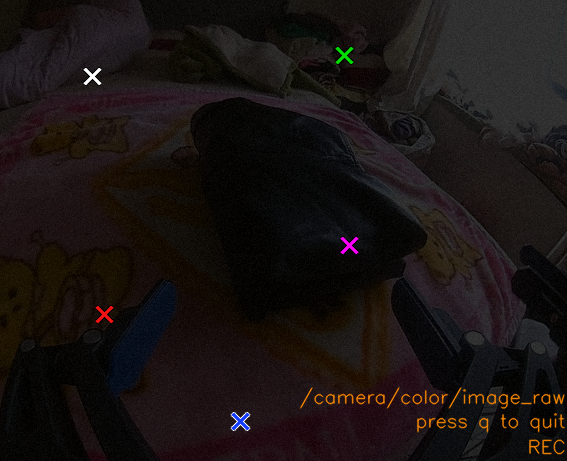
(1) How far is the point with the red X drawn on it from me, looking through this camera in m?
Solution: 0.19 m
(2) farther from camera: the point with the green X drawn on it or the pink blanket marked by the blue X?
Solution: The point with the green X drawn on it
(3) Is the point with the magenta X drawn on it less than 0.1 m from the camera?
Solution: Nope
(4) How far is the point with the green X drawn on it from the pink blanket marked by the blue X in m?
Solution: 1.97 m
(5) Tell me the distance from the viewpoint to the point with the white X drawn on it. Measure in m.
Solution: 0.63 m
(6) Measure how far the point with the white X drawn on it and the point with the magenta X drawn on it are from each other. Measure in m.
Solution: 1.00 m
